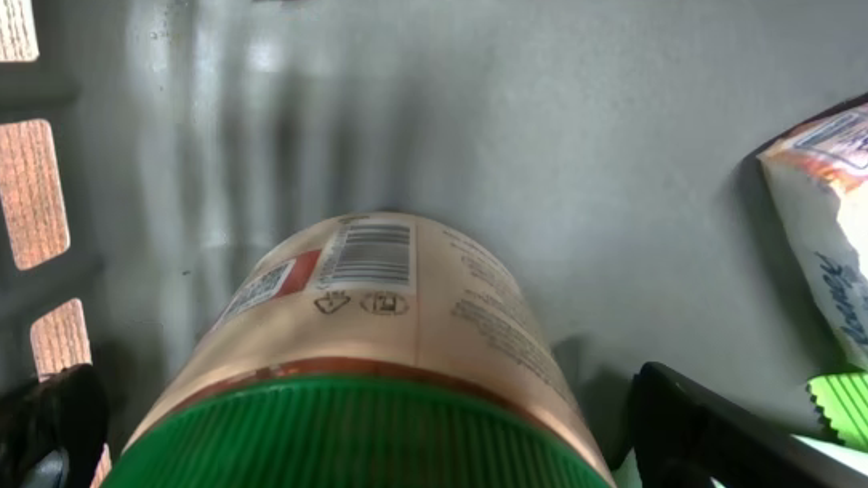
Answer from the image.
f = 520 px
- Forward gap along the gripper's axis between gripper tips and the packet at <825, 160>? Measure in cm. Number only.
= 1.0
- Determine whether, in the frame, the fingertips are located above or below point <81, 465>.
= above
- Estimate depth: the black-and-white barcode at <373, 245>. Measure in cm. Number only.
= 9.0
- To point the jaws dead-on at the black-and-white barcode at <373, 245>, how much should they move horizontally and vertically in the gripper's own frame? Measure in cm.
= right by 0.1 / up by 2.6
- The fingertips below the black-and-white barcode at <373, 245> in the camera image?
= yes
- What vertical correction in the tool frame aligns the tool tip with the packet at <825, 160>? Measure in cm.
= up by 4.2
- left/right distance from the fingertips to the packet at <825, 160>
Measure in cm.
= right by 7.6
